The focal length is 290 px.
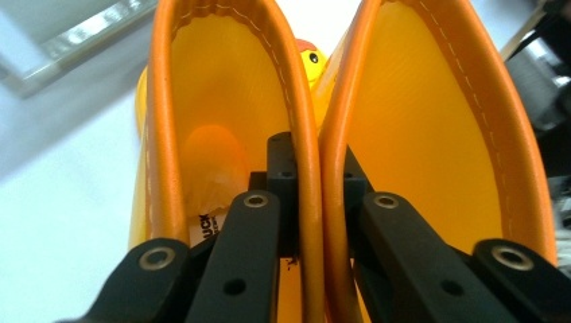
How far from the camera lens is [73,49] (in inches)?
9.00

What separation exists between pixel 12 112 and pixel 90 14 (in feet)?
0.32

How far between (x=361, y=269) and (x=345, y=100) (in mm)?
52

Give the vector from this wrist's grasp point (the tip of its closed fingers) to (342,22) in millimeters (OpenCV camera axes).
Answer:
(57, -146, 206)

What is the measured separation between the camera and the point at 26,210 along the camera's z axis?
0.674 ft

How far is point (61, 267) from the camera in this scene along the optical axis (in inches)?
8.13

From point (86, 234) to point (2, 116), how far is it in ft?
0.34

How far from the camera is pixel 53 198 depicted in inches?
8.32

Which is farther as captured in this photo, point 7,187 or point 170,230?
point 7,187

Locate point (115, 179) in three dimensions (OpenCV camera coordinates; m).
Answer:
(-0.132, 0.014, 0.225)

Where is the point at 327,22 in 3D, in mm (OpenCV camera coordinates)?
(45, -148, 308)

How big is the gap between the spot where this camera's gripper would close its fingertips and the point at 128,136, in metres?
0.18

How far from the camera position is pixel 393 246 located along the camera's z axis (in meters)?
0.06

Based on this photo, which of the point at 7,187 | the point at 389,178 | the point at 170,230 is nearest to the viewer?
the point at 170,230

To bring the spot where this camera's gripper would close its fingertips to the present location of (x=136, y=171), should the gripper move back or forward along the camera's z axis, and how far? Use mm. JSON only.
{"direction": "forward", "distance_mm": 118}

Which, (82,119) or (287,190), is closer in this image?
(287,190)

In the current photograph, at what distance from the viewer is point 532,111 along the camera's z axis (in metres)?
1.33

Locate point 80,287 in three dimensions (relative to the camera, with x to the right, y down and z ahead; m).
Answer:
(-0.147, 0.090, 0.208)

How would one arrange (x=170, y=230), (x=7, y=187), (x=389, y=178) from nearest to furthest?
1. (x=170, y=230)
2. (x=389, y=178)
3. (x=7, y=187)

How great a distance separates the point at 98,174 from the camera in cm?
22.3

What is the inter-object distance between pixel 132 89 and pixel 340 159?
216 mm

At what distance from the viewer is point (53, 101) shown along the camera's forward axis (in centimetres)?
22.1

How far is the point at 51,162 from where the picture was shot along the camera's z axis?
215mm

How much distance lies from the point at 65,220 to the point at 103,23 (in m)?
0.16

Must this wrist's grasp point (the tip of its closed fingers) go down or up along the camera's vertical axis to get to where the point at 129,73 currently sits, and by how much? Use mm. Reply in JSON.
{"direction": "up", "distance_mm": 69}

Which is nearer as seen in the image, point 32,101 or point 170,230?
point 170,230
